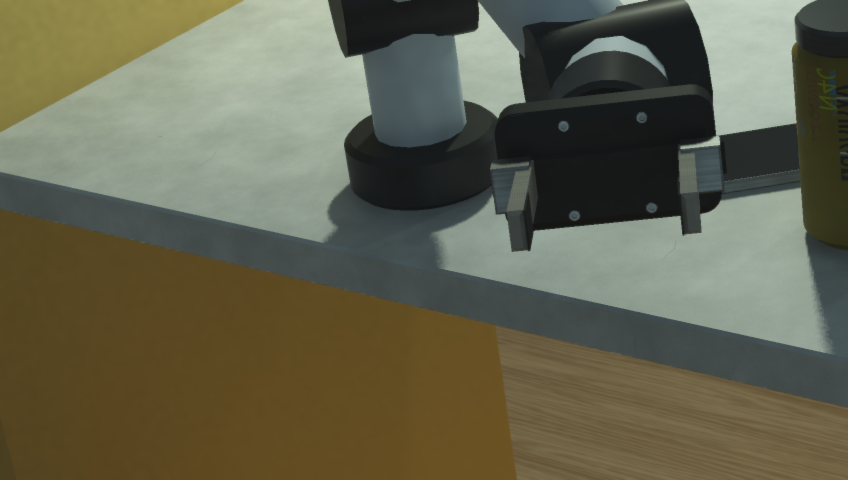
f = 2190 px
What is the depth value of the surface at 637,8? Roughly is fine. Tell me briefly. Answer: It's about 1.1 m away.
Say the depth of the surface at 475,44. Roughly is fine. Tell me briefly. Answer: Approximately 1.6 m.
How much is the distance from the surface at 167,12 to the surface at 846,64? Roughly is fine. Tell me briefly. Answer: It's about 0.7 m.
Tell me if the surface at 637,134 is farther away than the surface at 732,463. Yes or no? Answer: No
